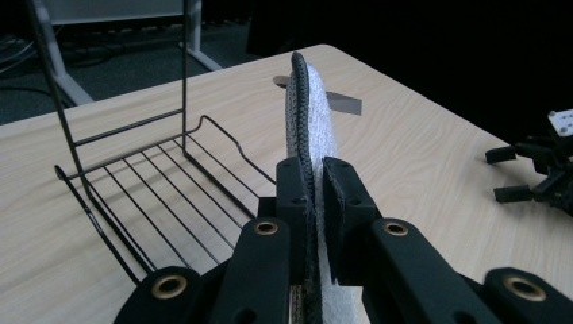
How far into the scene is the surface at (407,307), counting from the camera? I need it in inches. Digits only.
2
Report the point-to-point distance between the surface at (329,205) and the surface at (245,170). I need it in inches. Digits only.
10
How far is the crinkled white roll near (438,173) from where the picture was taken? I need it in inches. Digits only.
not found
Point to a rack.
(154,196)
